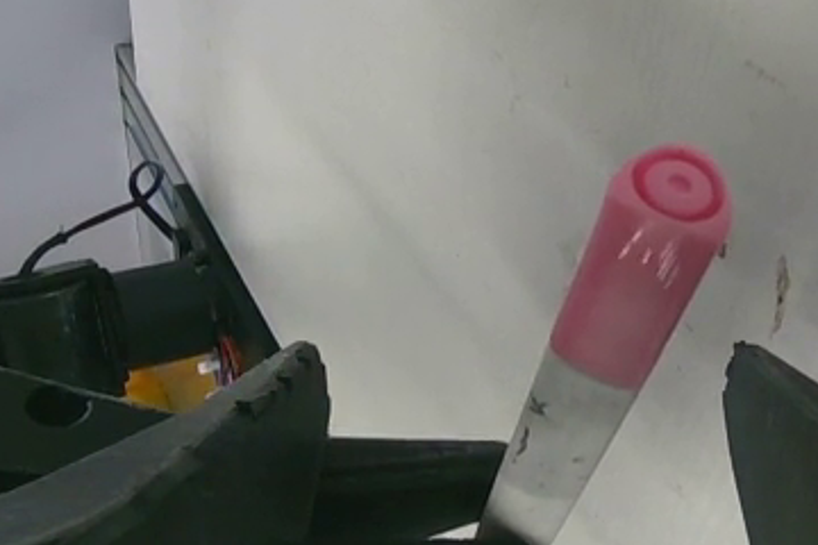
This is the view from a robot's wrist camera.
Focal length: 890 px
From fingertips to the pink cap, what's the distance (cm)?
6.7
